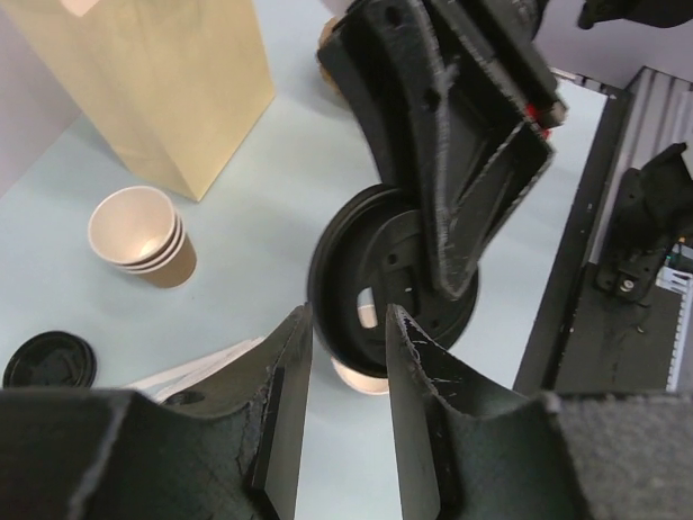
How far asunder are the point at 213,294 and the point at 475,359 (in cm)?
32.4

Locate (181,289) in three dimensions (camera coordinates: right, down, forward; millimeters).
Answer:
(-203, 37, 542)

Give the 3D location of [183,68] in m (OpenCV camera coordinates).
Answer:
(-0.173, -0.205, 0.471)

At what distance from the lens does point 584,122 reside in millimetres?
654

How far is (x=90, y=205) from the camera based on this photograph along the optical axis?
0.591 meters

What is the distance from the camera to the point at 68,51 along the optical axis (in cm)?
41.8

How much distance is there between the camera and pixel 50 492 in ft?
0.099

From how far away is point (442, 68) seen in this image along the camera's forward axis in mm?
169

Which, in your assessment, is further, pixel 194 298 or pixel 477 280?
pixel 194 298

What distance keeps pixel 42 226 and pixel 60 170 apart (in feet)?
0.288

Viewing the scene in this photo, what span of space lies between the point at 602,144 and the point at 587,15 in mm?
492

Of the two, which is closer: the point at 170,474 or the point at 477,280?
the point at 170,474

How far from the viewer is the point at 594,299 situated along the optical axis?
0.534 m

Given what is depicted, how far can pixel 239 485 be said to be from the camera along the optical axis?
0.062m

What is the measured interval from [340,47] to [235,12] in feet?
1.268

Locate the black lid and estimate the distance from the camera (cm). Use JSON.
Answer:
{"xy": [366, 274], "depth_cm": 17.9}

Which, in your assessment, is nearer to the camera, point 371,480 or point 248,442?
point 248,442

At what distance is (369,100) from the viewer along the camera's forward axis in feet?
0.664
